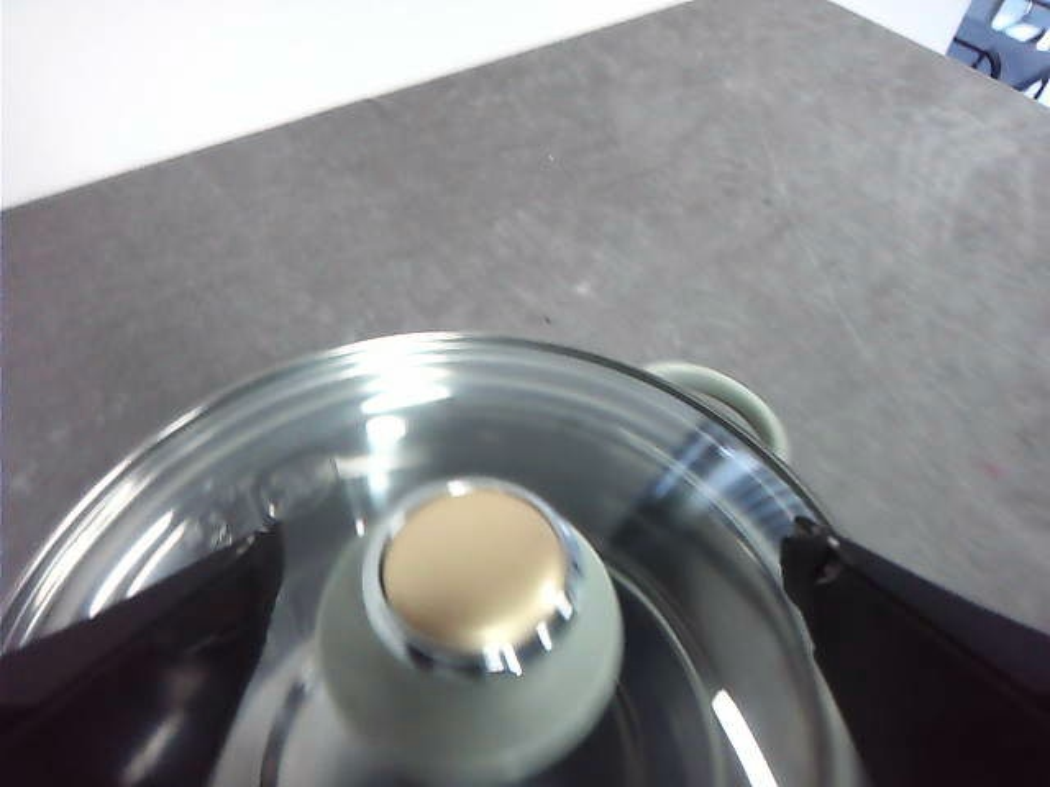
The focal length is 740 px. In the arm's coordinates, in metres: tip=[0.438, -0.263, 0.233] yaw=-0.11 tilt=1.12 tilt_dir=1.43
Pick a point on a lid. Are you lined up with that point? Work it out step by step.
Lid: pixel (322, 446)
Going straight down, the gripper lands at: (529, 613)
Gap right in the picture ≈ -0.066 m
Gap up in the picture ≈ 0.087 m
Picture right, in the arm's axes = (cos(yaw), sin(yaw)) = (cos(-0.11), sin(-0.11)) = (0.994, -0.110)
Picture up, in the arm's axes = (-sin(yaw), cos(yaw)) = (0.110, 0.994)
Move = gap right × picture right + gap up × picture up = -0.066 × (0.994, -0.110) + 0.087 × (0.110, 0.994) = (-0.056, 0.094) m
Goal = tip + move = (0.438, -0.263) + (-0.056, 0.094) = (0.382, -0.169) m
Distance to move = √((-0.056)² + 0.094²) = 0.109 m
Lined up (within 0.02 m)? 0.109 ≥ 0.02, so no
